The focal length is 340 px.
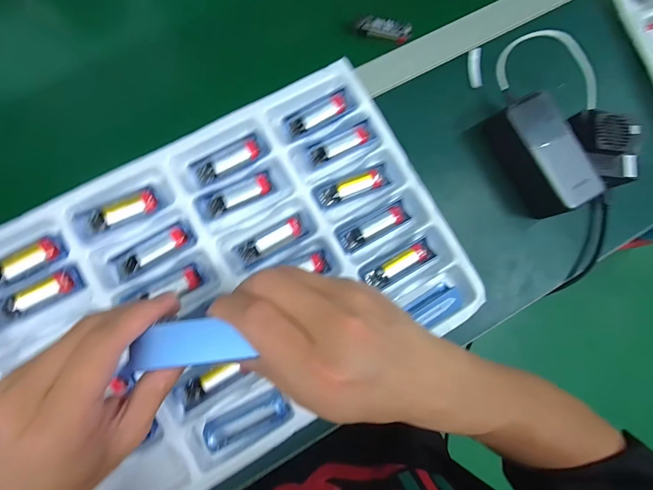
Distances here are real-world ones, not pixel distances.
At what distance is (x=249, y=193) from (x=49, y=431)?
0.25 meters

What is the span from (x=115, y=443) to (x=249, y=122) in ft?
0.98

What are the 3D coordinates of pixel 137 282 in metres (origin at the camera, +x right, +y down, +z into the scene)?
(-0.187, 0.037, 0.333)

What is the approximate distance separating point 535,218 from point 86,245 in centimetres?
48.2

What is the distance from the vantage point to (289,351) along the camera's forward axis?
0.15m

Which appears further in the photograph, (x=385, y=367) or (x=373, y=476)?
(x=373, y=476)

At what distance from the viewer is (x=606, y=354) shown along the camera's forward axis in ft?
3.15

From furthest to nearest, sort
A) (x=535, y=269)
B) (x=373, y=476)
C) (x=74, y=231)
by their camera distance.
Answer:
1. (x=535, y=269)
2. (x=74, y=231)
3. (x=373, y=476)

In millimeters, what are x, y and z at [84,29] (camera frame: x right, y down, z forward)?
(-489, -435, 678)

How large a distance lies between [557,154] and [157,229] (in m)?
0.42

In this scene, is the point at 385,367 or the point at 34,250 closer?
the point at 385,367

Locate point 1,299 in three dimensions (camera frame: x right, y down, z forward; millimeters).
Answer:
(-306, 51, 316)

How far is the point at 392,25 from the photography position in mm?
395

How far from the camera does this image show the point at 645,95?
0.43 m

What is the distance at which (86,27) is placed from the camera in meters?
0.68

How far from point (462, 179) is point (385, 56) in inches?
7.11

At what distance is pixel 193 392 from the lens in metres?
0.33

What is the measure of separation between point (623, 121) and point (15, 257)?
0.64 meters

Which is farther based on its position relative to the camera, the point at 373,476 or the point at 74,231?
the point at 74,231

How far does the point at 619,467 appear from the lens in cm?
23.7

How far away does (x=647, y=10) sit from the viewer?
1.352 feet

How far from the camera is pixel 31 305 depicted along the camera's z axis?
32.0 cm

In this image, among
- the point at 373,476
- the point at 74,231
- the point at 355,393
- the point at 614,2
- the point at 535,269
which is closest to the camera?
the point at 355,393
